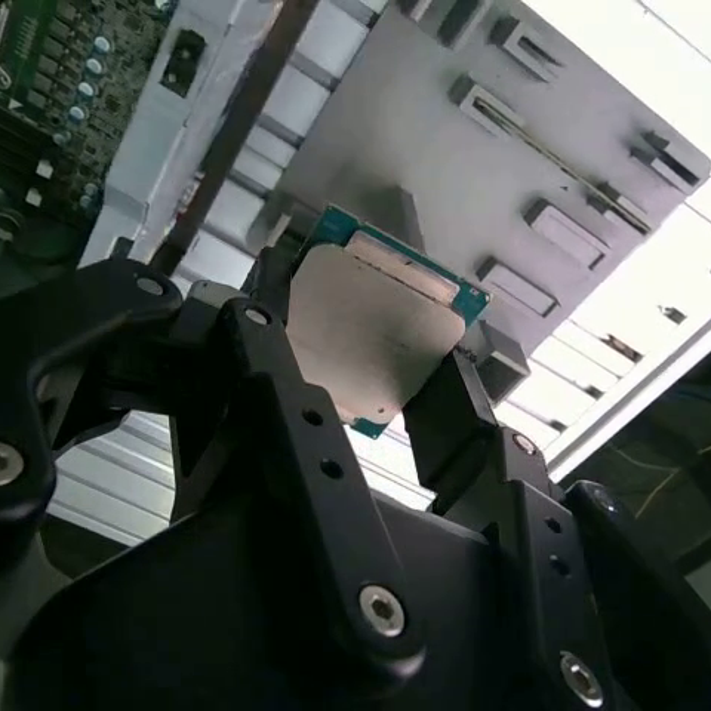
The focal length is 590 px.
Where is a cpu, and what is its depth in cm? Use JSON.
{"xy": [375, 334], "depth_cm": 14.5}
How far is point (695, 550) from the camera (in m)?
1.72
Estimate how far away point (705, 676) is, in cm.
8.3
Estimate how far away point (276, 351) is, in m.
0.10
